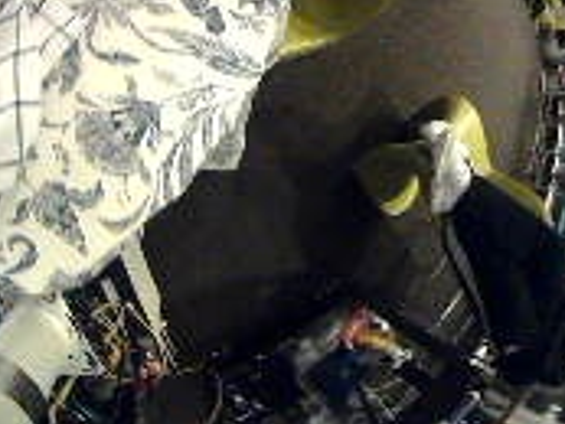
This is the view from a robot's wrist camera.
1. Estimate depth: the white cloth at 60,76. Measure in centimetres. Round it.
I'd say 15 centimetres.
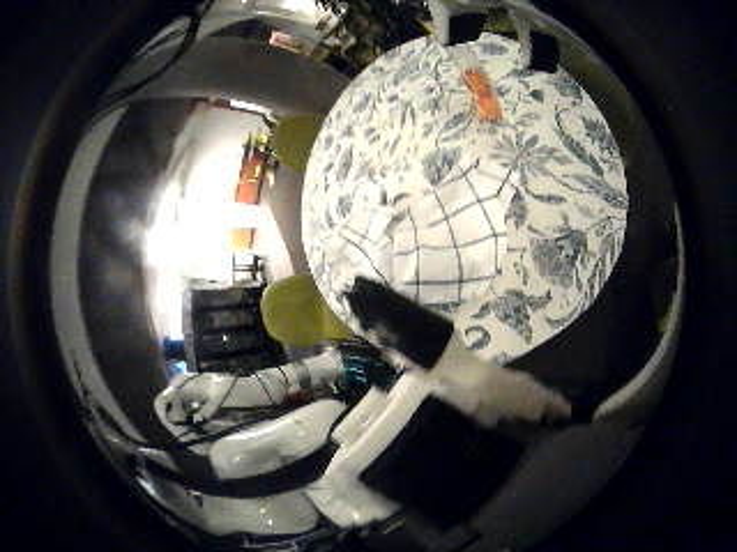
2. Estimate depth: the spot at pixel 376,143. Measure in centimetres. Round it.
I'd say 38 centimetres.
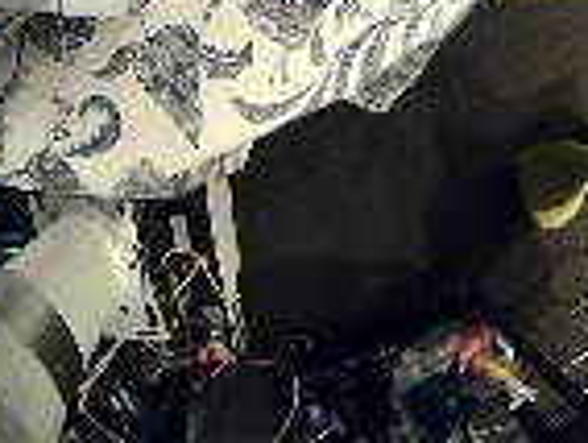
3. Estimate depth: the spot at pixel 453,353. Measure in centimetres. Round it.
I'd say 97 centimetres.
